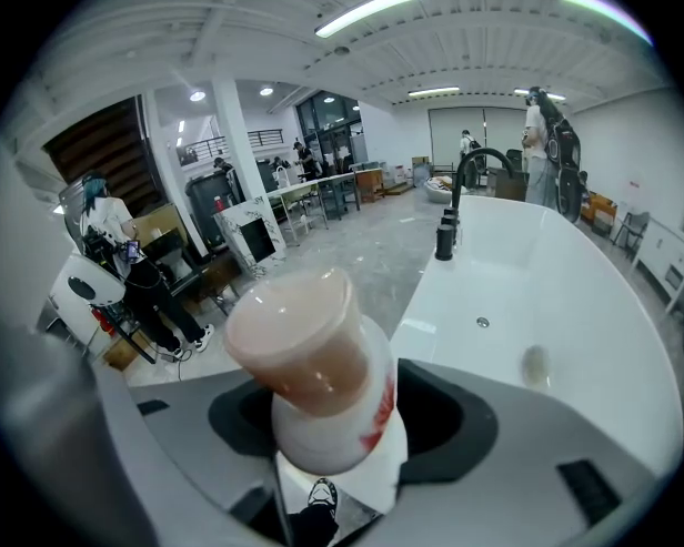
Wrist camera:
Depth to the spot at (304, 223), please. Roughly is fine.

About 249cm.

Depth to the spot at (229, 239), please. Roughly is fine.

About 165cm.

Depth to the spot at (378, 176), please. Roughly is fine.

About 388cm.

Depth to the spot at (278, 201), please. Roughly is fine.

About 237cm.

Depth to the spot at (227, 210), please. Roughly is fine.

About 141cm.

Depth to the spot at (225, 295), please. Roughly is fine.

About 130cm.

